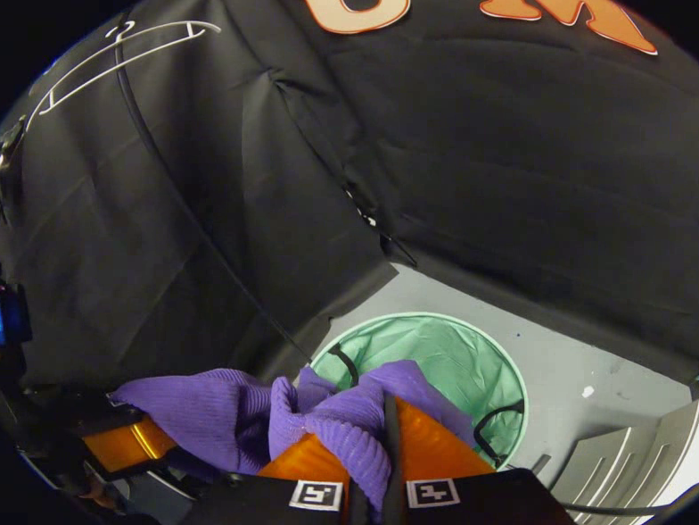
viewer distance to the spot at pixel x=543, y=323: 81.0 cm
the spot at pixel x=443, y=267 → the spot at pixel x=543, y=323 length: 45.7 cm
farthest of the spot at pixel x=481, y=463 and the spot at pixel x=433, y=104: the spot at pixel x=433, y=104
